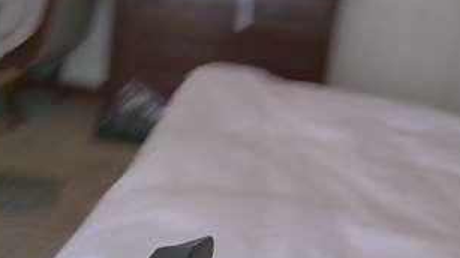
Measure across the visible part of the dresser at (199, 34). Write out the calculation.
True span ≈ 111.5 cm
Edge pixels: (114, 32), (330, 38)
Span in pixels = √((330 − 114)² + (38 − 32)²) = 216 px
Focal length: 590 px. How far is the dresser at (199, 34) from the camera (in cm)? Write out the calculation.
Distance from the camera = focal length × true span ÷ span in pixels = 590 × 111.5 ÷ 216 = 304.6 cm
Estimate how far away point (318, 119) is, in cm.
134.2
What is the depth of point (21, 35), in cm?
272.1
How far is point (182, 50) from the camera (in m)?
3.076
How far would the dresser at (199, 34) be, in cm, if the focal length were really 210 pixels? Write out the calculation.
Distance from the camera = focal length × true span ÷ span in pixels = 210 × 111.5 ÷ 216 = 108.4 cm
